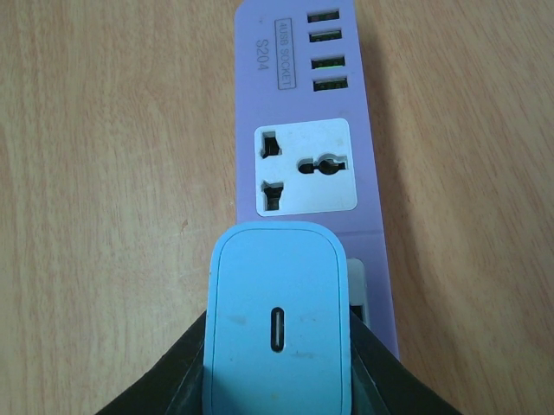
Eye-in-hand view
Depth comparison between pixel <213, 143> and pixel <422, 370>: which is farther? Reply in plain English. Between pixel <422, 370> and pixel <213, 143>, the one that lies farther from the camera is pixel <213, 143>.
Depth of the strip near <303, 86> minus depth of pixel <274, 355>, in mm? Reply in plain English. The strip near <303, 86> sits deeper in the scene than pixel <274, 355>, by 64 millimetres.
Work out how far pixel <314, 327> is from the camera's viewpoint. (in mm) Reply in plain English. The estimated depth of pixel <314, 327> from the camera is 64 millimetres.
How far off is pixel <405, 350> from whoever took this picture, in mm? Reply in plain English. The distance from the camera to pixel <405, 350> is 126 millimetres.
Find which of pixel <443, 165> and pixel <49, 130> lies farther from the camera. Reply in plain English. From the camera's viewpoint, the farther of pixel <443, 165> and pixel <49, 130> is pixel <49, 130>.
